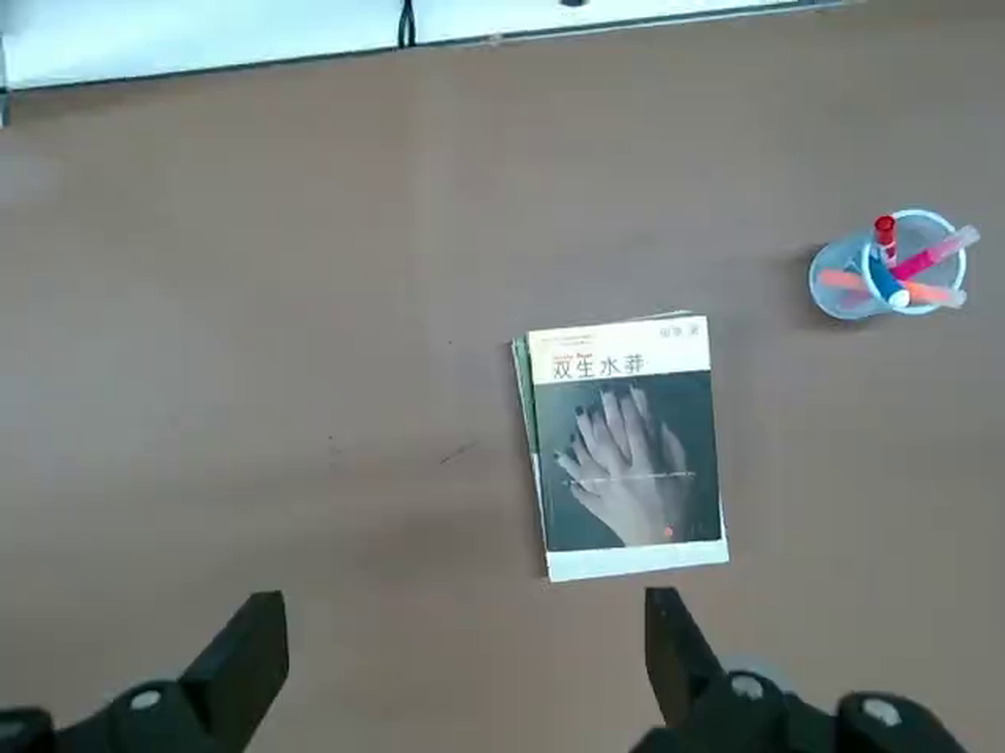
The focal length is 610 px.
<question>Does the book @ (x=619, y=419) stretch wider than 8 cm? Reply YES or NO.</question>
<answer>YES</answer>
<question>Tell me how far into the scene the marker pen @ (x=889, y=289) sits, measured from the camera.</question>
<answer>53.2 cm</answer>
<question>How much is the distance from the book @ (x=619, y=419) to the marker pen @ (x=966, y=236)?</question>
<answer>33.5 cm</answer>
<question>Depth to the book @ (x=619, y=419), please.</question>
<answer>57.0 cm</answer>
